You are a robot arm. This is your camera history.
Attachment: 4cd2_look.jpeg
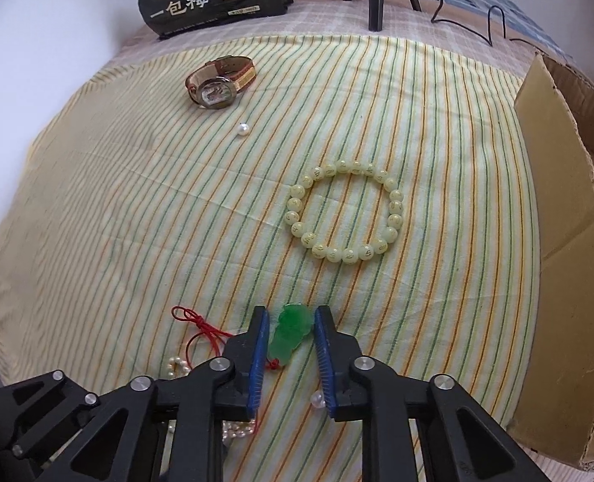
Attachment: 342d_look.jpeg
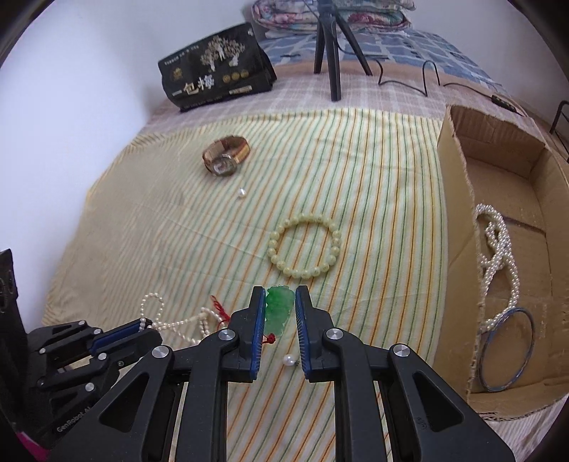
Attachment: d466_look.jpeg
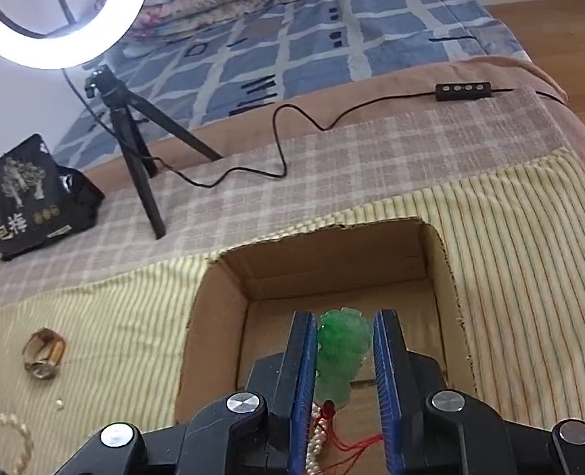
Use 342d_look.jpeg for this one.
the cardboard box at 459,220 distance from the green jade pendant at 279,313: 141 mm
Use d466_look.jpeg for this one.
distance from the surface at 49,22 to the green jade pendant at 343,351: 1171 mm
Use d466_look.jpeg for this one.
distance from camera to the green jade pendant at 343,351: 121 mm
